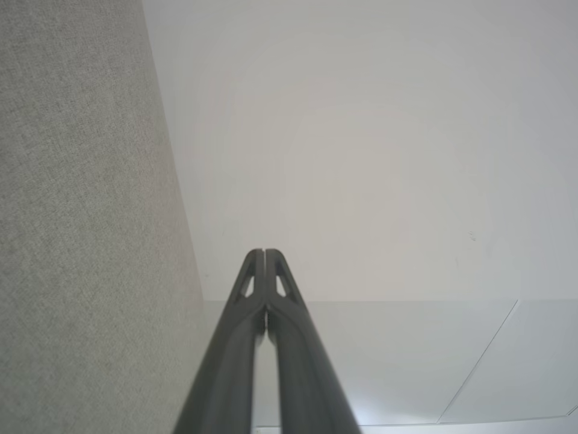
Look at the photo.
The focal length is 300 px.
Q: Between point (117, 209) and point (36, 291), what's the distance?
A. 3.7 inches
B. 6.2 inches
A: A
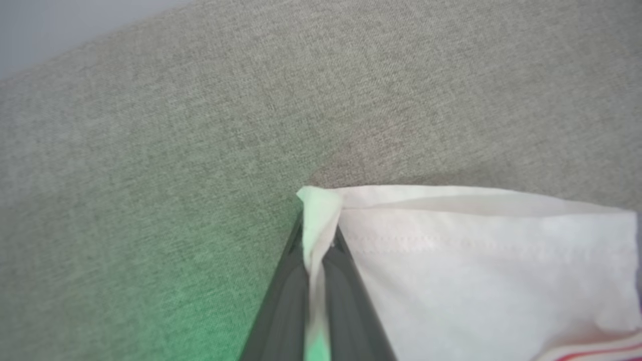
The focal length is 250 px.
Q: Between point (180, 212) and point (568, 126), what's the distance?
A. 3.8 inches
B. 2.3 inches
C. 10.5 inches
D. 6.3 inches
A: D
